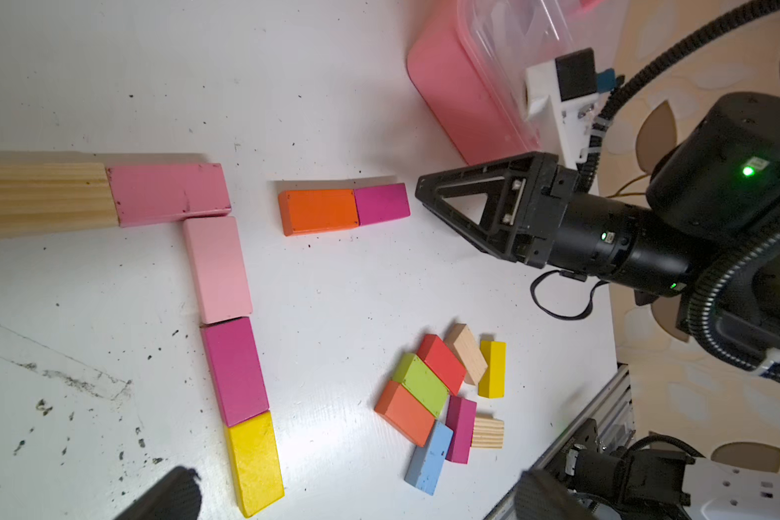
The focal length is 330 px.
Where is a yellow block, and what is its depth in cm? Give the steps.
Location: (250, 437)
Edges: (247, 420), (263, 508)
Size in the image = √((263 - 247)² + (508 - 420)²) = 89 px
Real size ≈ 5.7 cm
Distance = focal length · real size / size in the image = 330 · 5.7 / 89 = 21.1 cm
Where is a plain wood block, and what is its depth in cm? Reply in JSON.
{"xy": [1, 201], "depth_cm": 15.3}
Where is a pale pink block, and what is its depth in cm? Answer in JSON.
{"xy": [210, 233], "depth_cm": 20.6}
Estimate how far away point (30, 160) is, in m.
0.17
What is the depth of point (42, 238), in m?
0.17
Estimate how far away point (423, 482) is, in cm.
30.5
